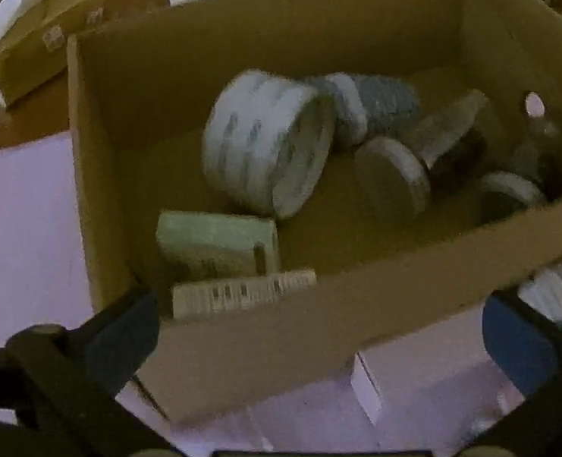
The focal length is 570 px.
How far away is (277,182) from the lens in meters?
0.319

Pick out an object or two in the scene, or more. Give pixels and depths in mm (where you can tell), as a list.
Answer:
- tissue box [40, 33]: 423 mm
- pale green pack [215, 241]: 300 mm
- clear jar [419, 158]
- open cardboard box [328, 321]: 228 mm
- small white carton [245, 291]

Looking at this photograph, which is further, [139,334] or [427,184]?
[427,184]

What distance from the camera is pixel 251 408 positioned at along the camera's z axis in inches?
10.96

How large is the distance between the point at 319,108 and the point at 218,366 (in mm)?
169

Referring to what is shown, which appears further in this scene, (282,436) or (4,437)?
(282,436)

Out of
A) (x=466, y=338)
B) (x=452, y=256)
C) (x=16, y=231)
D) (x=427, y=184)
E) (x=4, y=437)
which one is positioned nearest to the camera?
(x=4, y=437)

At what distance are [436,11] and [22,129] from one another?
0.335 m

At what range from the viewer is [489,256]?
22.7 cm

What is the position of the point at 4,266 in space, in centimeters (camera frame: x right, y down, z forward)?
(-18.0, 2.8, 33.8)

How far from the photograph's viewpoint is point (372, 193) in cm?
34.1

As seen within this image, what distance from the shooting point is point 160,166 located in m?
0.381

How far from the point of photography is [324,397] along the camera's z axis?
11.05 inches

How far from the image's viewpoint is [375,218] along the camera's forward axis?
1.130 feet

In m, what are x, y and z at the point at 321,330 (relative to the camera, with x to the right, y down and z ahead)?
(0.017, 0.043, 0.233)

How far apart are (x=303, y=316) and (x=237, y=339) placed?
0.027m

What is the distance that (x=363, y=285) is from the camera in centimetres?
21.3

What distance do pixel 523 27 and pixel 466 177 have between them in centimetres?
10.7
